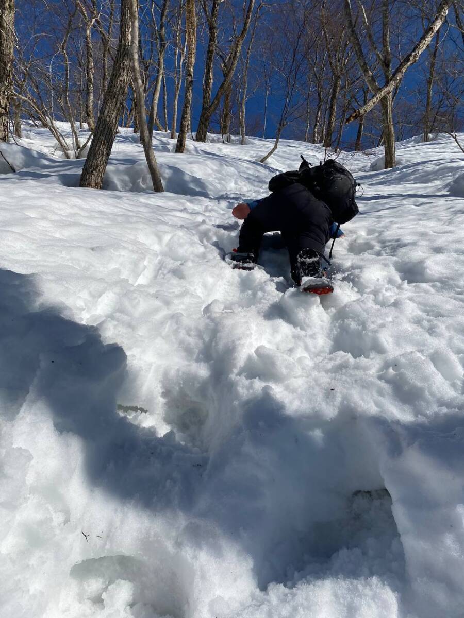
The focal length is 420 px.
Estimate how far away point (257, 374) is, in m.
1.551
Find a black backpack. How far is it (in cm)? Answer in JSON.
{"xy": [324, 186], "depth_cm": 243.0}
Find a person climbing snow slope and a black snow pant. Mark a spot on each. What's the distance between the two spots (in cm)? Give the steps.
Person climbing snow slope: at (299, 220), depth ≈ 230.6 cm
Black snow pant: at (290, 223), depth ≈ 234.0 cm
Difference across the image ≈ 4.7 cm
Depth difference = 234.0 - 230.6 = 3.4 cm
Total distance = sqrt(difference across the image^2 + depth difference^2) = sqrt(4.7^2 + 3.4^2) = 5.8 cm
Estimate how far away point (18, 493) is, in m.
1.168
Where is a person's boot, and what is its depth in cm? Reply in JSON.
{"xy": [313, 272], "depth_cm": 210.5}
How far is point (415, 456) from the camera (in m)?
1.217
